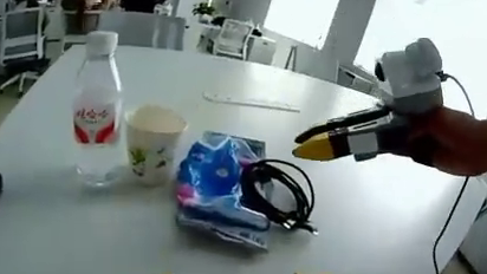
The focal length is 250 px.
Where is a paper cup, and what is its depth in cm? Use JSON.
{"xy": [153, 141], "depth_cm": 25.3}
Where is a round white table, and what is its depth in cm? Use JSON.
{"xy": [60, 263], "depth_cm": 17.6}
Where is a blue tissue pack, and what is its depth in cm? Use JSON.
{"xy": [210, 184], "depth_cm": 30.1}
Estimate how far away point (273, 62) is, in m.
3.790
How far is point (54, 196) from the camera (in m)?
0.233
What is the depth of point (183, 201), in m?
0.255
